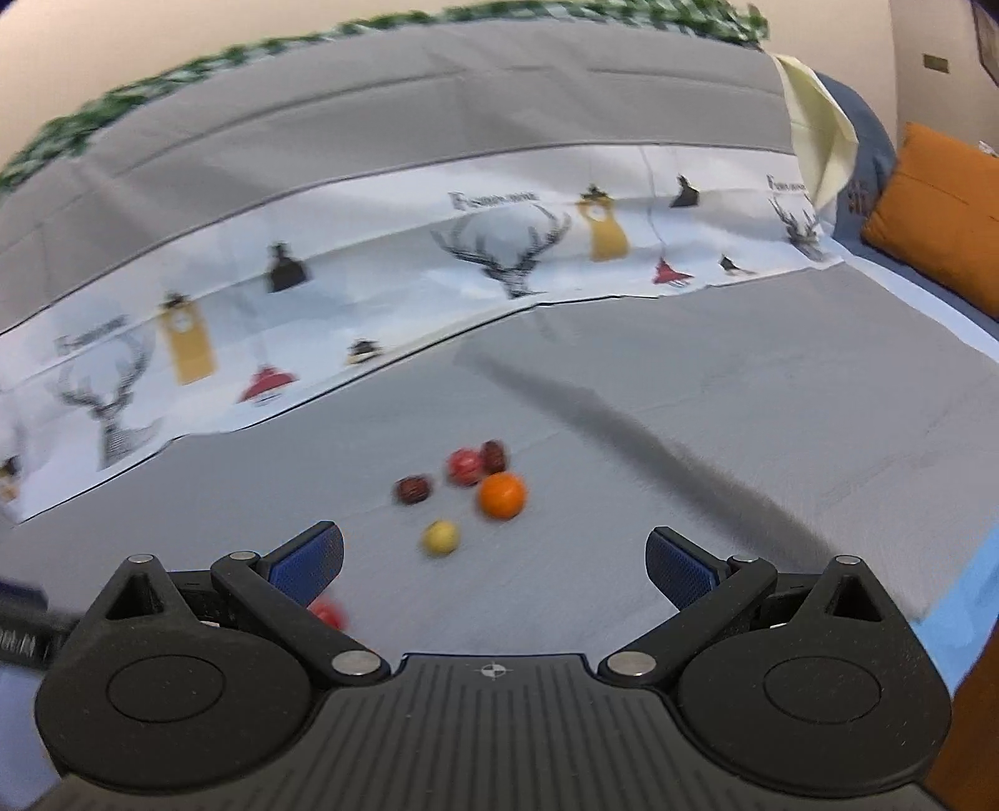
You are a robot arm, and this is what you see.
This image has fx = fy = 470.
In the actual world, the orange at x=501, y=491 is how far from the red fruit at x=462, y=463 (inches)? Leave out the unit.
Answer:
2.0
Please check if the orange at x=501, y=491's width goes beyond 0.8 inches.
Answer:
Yes.
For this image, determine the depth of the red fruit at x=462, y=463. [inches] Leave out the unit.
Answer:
14.9
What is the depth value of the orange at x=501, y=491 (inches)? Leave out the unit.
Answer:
13.5
